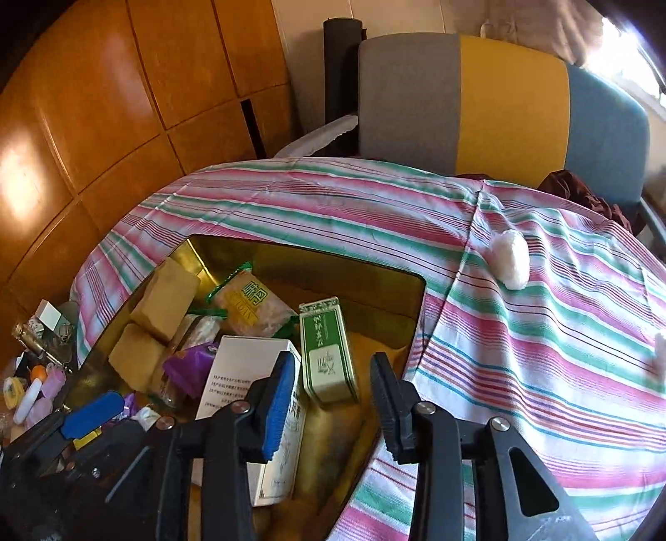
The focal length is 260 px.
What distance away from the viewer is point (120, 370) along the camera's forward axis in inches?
6.96

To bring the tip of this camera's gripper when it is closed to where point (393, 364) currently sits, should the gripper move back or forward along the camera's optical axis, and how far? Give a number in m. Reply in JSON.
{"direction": "forward", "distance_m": 0.054}

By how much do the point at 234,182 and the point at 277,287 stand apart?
355mm

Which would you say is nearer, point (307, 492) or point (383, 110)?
point (307, 492)

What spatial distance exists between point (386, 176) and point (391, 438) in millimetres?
388

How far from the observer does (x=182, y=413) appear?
16.6 cm

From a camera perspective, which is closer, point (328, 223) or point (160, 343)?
point (160, 343)

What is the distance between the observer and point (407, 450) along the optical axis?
0.209 feet

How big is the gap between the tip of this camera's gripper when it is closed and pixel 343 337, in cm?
3.5

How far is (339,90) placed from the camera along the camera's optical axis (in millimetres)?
788

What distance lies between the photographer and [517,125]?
501 millimetres

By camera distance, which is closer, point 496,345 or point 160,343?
point 496,345

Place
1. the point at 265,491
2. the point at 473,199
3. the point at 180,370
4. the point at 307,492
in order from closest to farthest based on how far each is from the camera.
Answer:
the point at 265,491 → the point at 307,492 → the point at 180,370 → the point at 473,199

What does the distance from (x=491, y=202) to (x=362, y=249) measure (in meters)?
0.212

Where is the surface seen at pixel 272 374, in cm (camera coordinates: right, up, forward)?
(-2.4, -3.4, 10.0)

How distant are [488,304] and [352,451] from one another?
0.541ft

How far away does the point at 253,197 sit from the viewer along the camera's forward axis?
0.411 metres

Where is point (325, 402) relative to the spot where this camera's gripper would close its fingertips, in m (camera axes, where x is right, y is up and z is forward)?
(-0.005, -0.036, 0.027)

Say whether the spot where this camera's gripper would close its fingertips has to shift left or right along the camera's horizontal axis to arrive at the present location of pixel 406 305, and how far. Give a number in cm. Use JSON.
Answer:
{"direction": "right", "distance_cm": 5.7}

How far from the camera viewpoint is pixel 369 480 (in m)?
0.129

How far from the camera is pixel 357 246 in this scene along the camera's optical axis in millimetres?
275

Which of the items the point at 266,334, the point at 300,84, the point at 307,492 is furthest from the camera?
the point at 300,84

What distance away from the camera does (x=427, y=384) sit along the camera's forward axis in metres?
0.167

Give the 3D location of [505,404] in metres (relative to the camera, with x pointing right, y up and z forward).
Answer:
(0.125, -0.082, 0.140)

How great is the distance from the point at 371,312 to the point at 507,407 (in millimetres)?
137

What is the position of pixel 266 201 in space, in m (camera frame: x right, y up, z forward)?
(-0.106, 0.147, 0.390)

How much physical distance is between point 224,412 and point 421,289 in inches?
5.57
